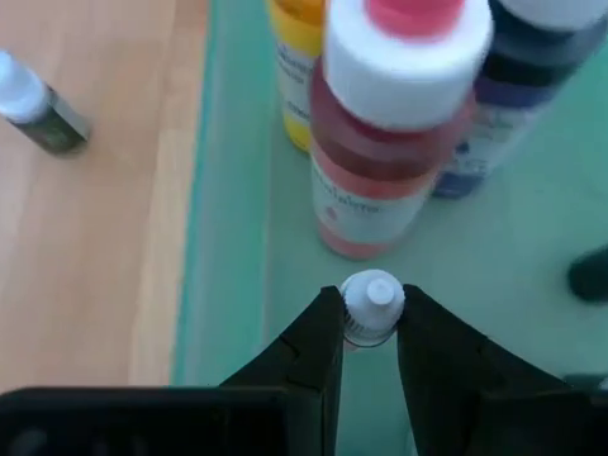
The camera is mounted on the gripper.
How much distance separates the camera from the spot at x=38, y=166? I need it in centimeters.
The camera is 17.0 cm from the spot at x=38, y=166.

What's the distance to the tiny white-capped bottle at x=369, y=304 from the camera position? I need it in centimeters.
Approximately 9.2 cm.

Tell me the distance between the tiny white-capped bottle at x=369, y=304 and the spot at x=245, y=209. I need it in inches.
I'd say 3.2 in.

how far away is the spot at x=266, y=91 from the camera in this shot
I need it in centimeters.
17.7 cm.

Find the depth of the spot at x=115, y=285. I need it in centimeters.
I'd estimate 15.2 cm.

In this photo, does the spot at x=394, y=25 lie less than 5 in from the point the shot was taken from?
yes

